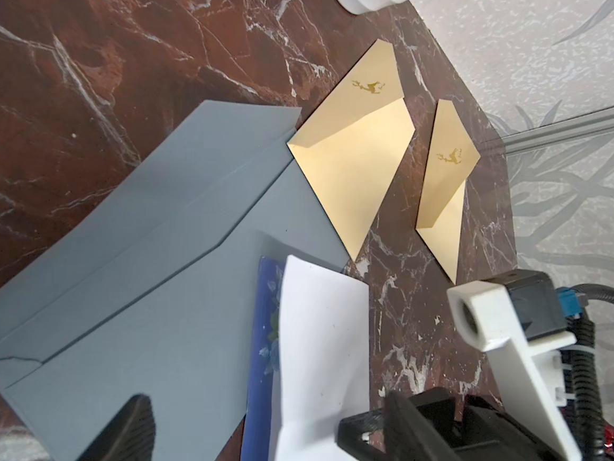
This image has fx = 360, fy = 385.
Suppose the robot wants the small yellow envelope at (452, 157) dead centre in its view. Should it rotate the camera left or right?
right
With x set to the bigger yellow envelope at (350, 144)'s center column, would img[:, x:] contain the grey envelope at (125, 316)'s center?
no
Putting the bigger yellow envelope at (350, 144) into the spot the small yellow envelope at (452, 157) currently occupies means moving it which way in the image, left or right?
right
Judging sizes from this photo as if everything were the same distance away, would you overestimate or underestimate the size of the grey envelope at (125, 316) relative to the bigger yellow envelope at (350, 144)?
overestimate
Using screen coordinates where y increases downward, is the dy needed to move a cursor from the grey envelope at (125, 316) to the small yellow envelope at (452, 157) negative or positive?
negative
